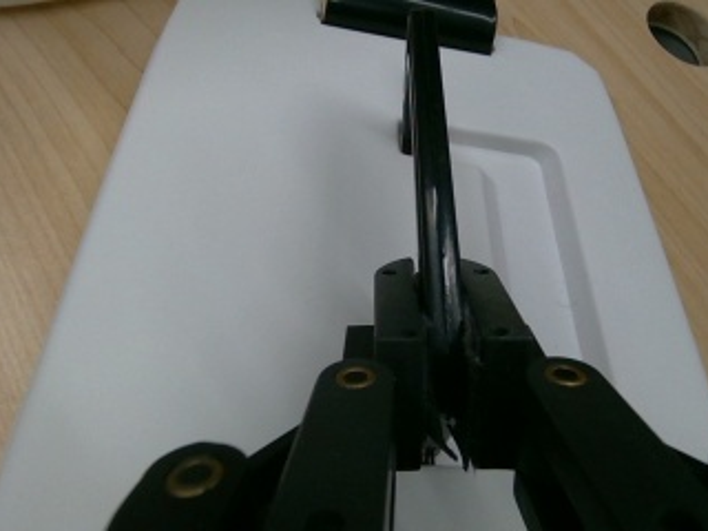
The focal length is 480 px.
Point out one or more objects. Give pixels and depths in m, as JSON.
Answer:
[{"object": "lid", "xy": [255, 255], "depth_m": 0.168}]

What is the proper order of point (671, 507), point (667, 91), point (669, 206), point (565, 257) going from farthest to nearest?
point (667, 91)
point (669, 206)
point (565, 257)
point (671, 507)

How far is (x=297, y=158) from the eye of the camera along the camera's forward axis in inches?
7.33

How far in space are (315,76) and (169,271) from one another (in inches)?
4.02

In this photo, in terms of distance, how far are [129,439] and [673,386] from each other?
18.2 centimetres

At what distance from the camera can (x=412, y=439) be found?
77mm

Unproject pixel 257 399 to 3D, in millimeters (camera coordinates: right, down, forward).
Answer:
(-29, 40, 146)

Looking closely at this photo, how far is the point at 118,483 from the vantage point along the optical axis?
0.417 ft

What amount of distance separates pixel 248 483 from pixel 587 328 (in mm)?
152

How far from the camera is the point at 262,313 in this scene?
16.1 centimetres

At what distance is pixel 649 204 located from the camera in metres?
0.212

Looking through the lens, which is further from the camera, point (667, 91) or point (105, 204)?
point (667, 91)

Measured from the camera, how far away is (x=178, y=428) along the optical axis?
0.445 ft

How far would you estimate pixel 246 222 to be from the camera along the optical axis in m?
0.172

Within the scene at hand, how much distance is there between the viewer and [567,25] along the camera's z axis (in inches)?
9.84

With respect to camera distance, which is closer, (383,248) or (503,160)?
(383,248)

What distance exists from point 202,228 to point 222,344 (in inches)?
1.61

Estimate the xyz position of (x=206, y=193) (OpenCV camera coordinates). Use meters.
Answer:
(-0.051, -0.025, 0.174)
